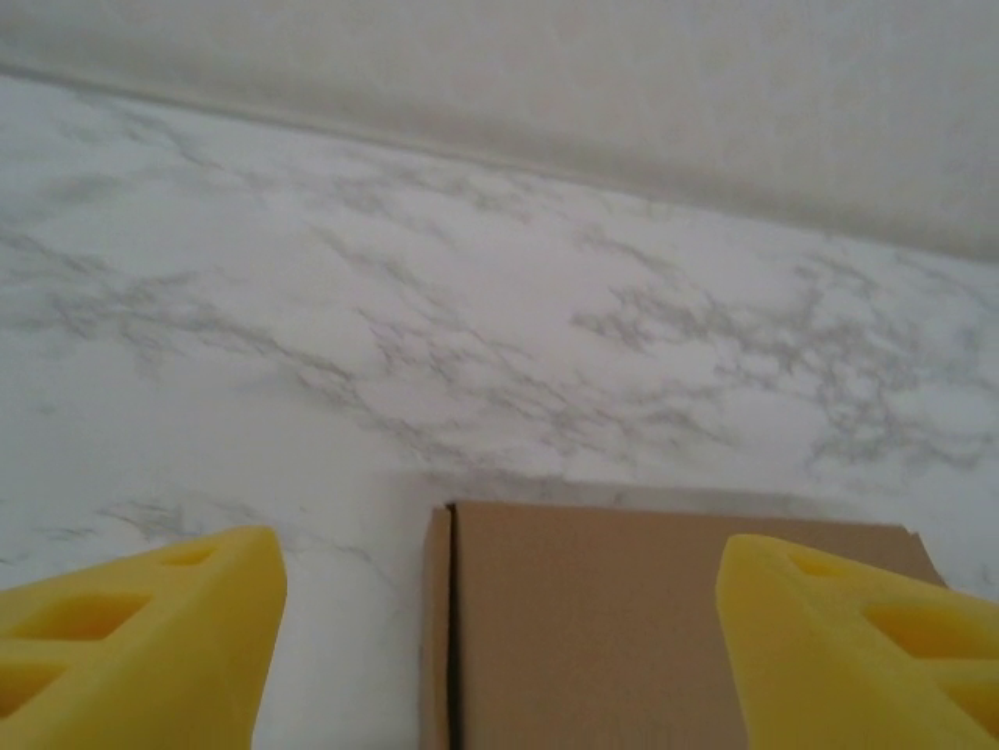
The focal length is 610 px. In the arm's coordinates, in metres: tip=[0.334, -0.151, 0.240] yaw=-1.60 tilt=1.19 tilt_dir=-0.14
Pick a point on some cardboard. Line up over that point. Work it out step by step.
Cardboard: at (573, 632)
Where the gripper would land: (362, 739)
Offset right in the picture ≈ 0.079 m
Offset up in the picture ≈ 0.038 m
Picture right, in the arm's axes = (cos(yaw), sin(yaw)) = (cos(-1.60), sin(-1.60)) = (-0.029, -1.000)
Picture up, in the arm's axes = (-sin(yaw), cos(yaw)) = (1.000, -0.029)
Move = offset right × picture right + offset up × picture up = 0.079 × (-0.029, -1.000) + 0.038 × (1.000, -0.029) = (0.036, -0.080) m
Goal = tip + move = (0.334, -0.151) + (0.036, -0.080) = (0.370, -0.231) m
Length of the move = √(0.036² + (-0.080)²) = 0.088 m
Lined up already (within 0.02 m)? 0.088 ≥ 0.02, so no
